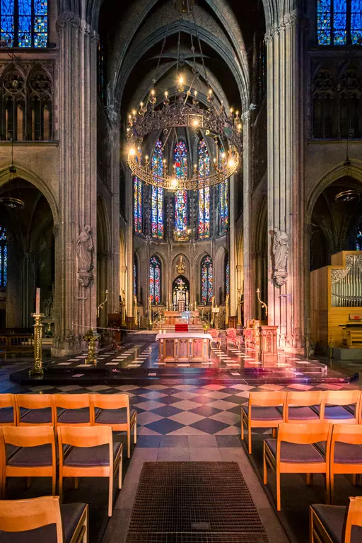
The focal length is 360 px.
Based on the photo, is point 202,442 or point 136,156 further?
point 136,156

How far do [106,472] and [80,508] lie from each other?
87 centimetres

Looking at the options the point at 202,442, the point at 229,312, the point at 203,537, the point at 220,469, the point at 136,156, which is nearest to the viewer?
the point at 203,537

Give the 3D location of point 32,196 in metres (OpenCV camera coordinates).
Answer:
(-8.69, -4.37, 21.39)

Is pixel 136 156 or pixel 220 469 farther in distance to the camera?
pixel 136 156

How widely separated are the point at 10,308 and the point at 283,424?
2252cm

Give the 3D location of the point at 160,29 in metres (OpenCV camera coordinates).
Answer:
(-1.36, -15.81, 23.81)

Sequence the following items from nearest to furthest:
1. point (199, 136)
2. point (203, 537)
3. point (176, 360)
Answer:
point (203, 537)
point (176, 360)
point (199, 136)

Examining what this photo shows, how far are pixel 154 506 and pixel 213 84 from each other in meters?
30.0

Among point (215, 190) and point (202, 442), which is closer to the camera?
point (202, 442)

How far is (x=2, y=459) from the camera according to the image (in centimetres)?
321

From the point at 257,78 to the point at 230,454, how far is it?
854 inches

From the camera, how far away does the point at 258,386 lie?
8836 millimetres

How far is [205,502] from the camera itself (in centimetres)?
353

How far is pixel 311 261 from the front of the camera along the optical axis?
82.2 feet

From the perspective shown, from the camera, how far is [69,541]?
86.1 inches

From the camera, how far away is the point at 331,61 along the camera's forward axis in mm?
15906

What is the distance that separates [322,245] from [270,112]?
10946mm

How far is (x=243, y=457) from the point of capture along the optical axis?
4652 mm

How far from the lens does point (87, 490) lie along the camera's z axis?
3.78 metres

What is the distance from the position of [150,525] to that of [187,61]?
28984 mm

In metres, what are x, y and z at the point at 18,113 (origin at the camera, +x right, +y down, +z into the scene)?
(-7.15, -6.96, 16.08)

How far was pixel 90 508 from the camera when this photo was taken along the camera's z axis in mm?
3430
